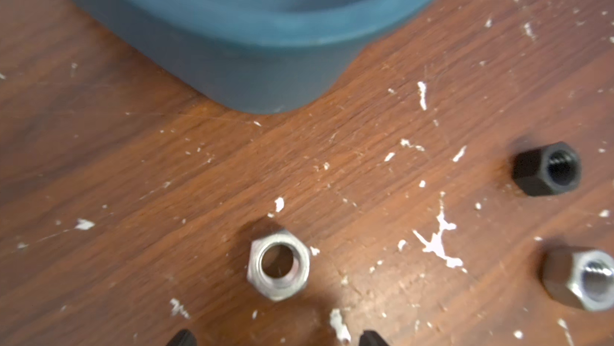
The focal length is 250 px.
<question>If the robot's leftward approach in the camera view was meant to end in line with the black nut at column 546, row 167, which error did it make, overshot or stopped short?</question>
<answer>overshot</answer>
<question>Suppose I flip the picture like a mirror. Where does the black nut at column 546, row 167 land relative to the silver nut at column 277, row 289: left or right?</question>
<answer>left</answer>
